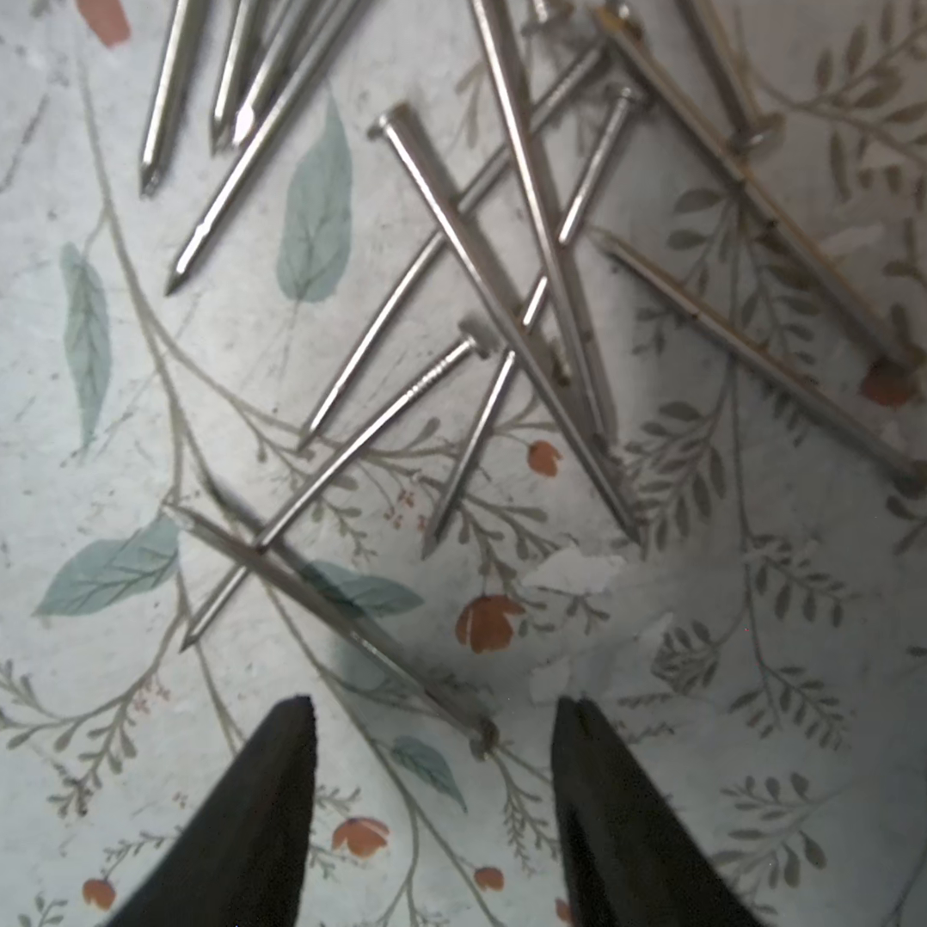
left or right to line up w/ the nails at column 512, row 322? Right, as far as I can tell.
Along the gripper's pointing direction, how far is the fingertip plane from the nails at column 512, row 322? The nails at column 512, row 322 is 2.5 centimetres ahead.
